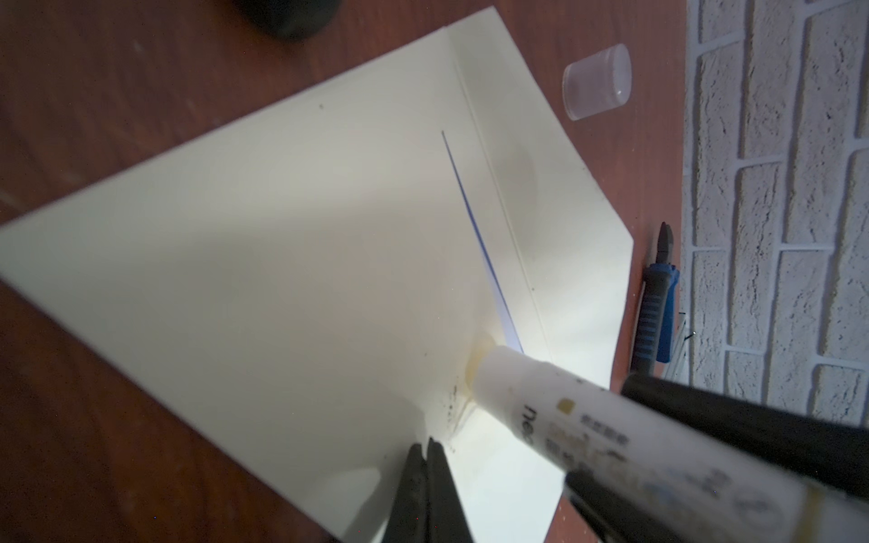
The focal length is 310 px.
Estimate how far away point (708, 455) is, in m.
0.06
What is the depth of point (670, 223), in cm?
38.1
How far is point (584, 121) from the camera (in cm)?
18.0
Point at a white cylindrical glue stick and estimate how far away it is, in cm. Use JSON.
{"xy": [710, 491], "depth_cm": 5.8}
